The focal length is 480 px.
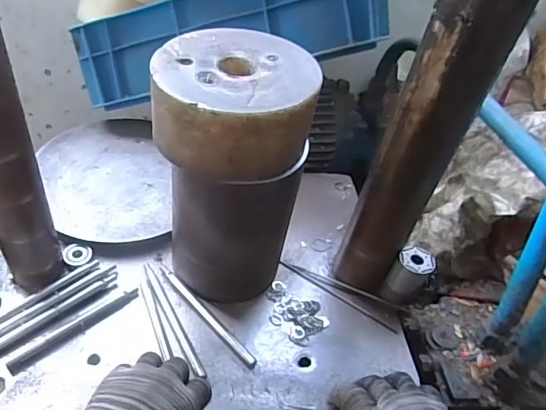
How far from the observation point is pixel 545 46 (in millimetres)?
951

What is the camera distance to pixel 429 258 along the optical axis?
0.56 meters

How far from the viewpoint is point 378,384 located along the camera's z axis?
0.44m

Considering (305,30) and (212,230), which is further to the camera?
(305,30)

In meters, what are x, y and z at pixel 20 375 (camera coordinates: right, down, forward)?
(-0.262, 0.177, 0.440)

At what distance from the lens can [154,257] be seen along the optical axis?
58.0cm

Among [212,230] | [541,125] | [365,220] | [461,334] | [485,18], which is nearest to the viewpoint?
[485,18]

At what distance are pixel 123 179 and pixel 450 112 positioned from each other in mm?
414

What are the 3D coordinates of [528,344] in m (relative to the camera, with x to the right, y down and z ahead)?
(0.281, 0.163, 0.585)

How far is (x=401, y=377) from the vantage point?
450mm

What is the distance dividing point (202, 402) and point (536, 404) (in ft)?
1.46

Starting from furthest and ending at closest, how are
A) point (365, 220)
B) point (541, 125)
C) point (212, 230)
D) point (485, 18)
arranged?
point (541, 125) > point (365, 220) > point (212, 230) > point (485, 18)

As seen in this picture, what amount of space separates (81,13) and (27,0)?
156 millimetres

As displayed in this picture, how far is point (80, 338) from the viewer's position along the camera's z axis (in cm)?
48.2

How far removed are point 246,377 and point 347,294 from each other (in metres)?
0.17

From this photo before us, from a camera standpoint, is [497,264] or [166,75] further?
[497,264]

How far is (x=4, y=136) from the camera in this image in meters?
0.40

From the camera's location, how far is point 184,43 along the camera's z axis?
453 millimetres

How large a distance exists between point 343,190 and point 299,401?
0.34 m

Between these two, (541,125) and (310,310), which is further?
(541,125)

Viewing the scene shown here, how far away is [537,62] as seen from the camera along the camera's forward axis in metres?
0.96

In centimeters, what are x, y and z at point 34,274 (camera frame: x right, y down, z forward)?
(-27.9, 8.0, 51.1)

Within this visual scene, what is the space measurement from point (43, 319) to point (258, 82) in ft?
1.10
